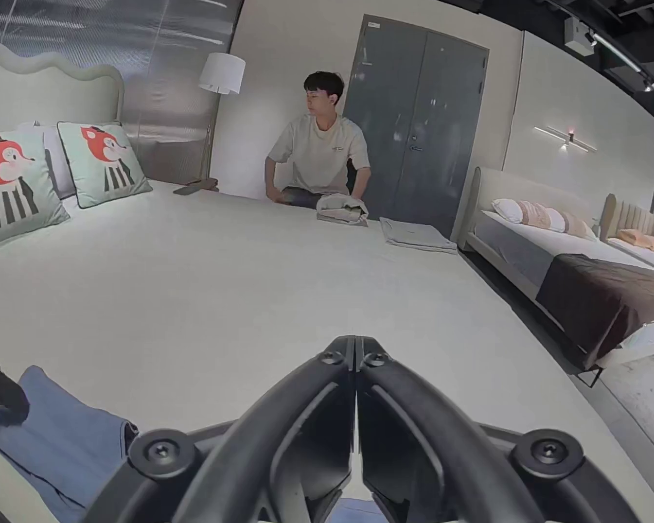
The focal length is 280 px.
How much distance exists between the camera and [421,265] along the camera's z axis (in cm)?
85.8

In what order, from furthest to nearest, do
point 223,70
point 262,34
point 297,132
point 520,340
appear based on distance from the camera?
point 262,34
point 223,70
point 297,132
point 520,340

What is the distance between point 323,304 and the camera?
1.906 feet

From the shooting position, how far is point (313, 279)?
0.672 meters

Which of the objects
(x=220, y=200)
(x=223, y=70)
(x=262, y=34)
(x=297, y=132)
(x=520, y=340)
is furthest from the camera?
(x=262, y=34)

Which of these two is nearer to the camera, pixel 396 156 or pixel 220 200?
pixel 220 200

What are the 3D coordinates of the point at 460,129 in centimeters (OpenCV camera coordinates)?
(139.1, -137.0, 244.0)

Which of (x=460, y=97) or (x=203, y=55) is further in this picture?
(x=460, y=97)

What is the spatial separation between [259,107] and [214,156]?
71.5 cm

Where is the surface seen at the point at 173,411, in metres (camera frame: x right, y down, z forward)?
(-0.194, 0.192, 0.286)

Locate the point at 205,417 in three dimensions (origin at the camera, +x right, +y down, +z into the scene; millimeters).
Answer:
(-153, 195, 294)

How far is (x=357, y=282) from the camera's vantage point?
692 mm

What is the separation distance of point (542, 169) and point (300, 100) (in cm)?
290.0

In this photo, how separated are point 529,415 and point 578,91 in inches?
157.28

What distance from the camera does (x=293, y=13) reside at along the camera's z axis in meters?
2.074

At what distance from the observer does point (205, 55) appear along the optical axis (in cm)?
195.3

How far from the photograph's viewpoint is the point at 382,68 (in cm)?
226.4

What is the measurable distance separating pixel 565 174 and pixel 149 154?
4.397 m

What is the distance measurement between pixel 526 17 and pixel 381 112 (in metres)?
2.337

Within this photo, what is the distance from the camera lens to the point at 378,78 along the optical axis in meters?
2.314

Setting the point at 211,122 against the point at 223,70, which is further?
the point at 211,122

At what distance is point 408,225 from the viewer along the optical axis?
124.0cm

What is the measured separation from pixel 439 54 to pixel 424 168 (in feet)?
4.188
